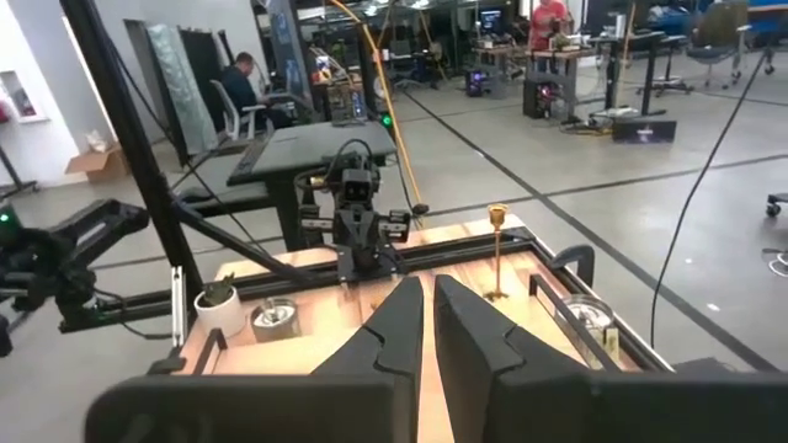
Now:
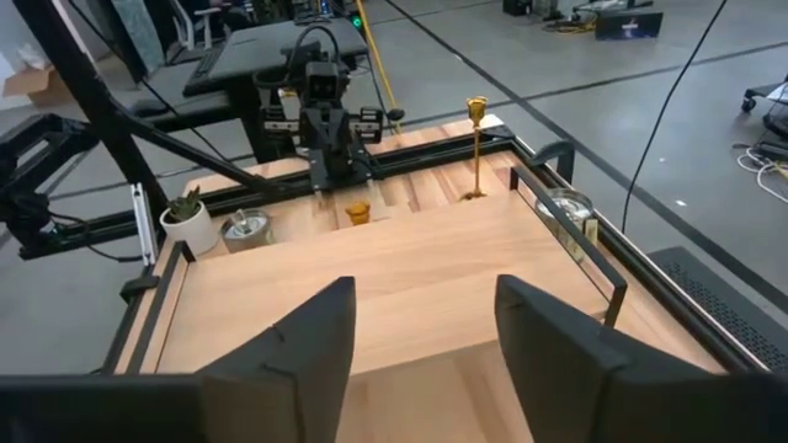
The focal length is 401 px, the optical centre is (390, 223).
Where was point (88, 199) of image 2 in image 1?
[122, 273]
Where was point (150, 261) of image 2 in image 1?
[179, 342]
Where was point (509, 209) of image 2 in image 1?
[528, 313]
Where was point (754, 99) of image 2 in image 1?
[778, 204]
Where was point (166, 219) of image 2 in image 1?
[200, 303]
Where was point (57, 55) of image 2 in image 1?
[131, 153]
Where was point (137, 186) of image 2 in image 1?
[177, 269]
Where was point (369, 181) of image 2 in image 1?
[394, 275]
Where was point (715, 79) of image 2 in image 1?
[735, 183]
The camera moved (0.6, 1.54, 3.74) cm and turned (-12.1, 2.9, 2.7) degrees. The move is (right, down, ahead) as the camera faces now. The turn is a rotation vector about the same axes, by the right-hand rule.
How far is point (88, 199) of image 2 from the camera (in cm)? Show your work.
Match in image 1: (122, 273)
Lens distortion: small
Without the rotation = (122, 273) rotated by (12.1, -2.9, -2.7) degrees = (94, 202)
Parallax in x = 94 − 88 = 6 px, too small to triangulate
Estimated depth ≈ 271.6 cm
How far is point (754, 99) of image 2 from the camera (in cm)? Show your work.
Match in image 1: (778, 204)
Lens distortion: small
Without the rotation = (778, 204) rotated by (12.1, -2.9, -2.7) degrees = (750, 102)
Parallax in x = 750 − 754 = -4 px, too small to triangulate
Estimated depth ≈ 243.5 cm
